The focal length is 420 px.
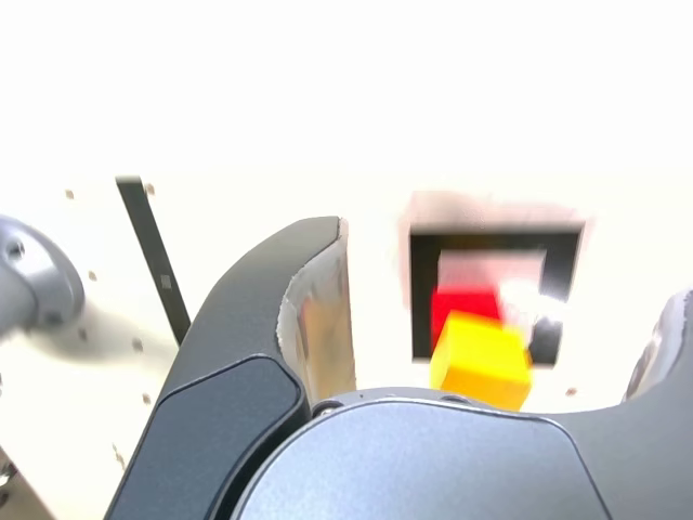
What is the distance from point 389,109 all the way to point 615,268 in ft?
0.53

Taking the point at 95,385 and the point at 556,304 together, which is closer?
the point at 556,304

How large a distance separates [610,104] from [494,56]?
62 millimetres

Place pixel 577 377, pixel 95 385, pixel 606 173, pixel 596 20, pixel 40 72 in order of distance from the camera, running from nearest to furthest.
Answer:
1. pixel 596 20
2. pixel 606 173
3. pixel 40 72
4. pixel 577 377
5. pixel 95 385

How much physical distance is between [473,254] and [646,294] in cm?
10.5

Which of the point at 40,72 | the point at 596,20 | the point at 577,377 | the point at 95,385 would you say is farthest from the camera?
the point at 95,385

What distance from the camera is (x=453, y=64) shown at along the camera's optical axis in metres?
0.21

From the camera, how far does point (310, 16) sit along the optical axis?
21.1 cm

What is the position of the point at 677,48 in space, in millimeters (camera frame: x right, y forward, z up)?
(151, 190, 96)

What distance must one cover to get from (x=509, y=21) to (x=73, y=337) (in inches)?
15.63

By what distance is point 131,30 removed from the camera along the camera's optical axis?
0.752 ft

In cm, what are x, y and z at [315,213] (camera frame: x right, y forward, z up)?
(-1.7, 26.3, 2.9)

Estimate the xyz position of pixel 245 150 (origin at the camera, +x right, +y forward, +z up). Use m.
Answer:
(-0.058, 0.251, 0.066)

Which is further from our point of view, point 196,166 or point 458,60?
point 196,166

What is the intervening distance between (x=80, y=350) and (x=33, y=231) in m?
0.12

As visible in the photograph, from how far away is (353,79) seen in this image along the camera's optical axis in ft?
0.73

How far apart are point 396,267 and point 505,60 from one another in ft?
0.43

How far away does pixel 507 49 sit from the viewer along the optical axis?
0.20 m

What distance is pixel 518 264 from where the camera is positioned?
0.838 feet

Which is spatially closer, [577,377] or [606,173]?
[606,173]

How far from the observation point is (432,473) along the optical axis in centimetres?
5.1

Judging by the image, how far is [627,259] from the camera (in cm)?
24.2

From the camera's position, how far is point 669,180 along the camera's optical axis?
0.22 meters
